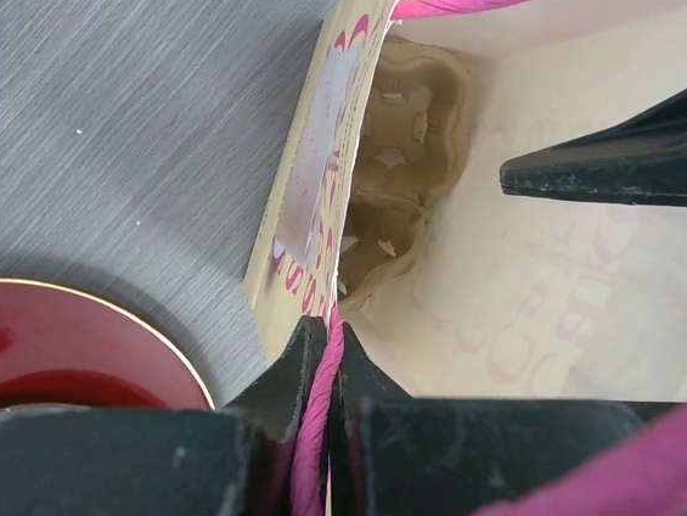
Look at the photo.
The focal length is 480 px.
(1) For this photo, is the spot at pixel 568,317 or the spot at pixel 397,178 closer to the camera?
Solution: The spot at pixel 568,317.
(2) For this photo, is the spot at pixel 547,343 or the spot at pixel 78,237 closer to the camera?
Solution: The spot at pixel 547,343.
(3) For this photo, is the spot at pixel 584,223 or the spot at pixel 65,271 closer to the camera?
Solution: The spot at pixel 584,223.
